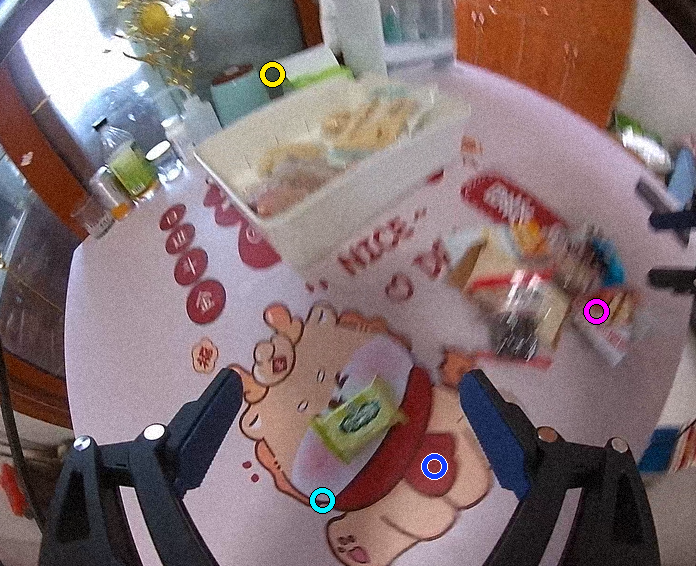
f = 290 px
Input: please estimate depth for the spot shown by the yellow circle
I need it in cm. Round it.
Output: I'd estimate 53 cm.
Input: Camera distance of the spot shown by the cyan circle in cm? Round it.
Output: Close to 19 cm.
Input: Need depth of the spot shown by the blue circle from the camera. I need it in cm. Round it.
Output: Around 19 cm.
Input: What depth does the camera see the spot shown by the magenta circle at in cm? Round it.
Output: Somewhere near 21 cm.
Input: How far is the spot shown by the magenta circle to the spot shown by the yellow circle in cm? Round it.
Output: My estimate is 73 cm.
